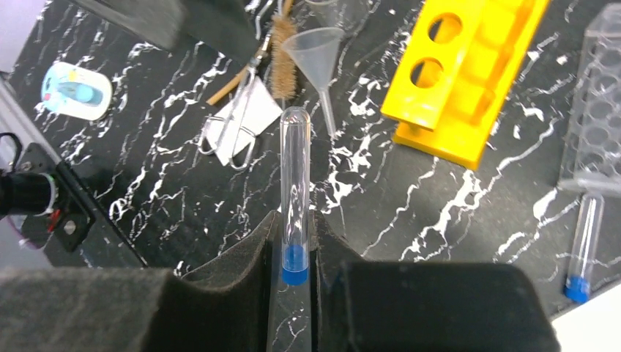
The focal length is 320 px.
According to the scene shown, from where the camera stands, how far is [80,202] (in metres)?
0.463

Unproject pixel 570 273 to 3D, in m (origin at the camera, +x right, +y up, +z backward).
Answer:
(0.204, -0.073, -0.246)

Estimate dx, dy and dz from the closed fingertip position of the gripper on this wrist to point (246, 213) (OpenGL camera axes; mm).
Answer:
(-66, -21, -212)

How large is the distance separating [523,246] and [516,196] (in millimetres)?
42

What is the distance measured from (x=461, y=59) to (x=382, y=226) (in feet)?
0.530

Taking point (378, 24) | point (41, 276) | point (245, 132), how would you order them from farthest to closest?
point (245, 132)
point (378, 24)
point (41, 276)

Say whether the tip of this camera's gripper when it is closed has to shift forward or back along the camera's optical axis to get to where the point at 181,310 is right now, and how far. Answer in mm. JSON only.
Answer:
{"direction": "back", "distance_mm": 110}

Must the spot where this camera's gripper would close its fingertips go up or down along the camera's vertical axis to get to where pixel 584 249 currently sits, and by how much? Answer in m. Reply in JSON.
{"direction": "down", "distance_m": 0.037}

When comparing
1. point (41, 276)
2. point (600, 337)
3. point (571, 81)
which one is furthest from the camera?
point (571, 81)

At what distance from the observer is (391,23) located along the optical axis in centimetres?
31.7

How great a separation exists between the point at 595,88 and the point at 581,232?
0.113m

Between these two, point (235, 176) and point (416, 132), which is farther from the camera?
point (235, 176)

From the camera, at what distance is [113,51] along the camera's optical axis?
465 mm

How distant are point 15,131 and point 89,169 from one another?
0.696 ft

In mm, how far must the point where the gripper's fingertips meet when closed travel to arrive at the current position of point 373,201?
175

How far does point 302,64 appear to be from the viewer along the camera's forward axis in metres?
0.315

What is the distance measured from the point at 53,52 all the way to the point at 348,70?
511 millimetres

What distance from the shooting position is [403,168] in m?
0.302

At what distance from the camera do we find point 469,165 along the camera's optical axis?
27.5 cm

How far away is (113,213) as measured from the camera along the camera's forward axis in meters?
0.440

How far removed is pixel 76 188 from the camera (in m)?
0.474

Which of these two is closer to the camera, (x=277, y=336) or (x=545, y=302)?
(x=545, y=302)

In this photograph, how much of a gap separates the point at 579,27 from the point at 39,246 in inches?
28.76

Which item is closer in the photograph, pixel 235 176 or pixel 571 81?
pixel 571 81

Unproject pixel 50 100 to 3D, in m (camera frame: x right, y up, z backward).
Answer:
(-0.423, 0.128, -0.509)

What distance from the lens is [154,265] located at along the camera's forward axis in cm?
40.6

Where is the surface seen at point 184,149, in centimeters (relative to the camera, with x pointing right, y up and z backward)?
(-16.0, 3.8, -40.1)
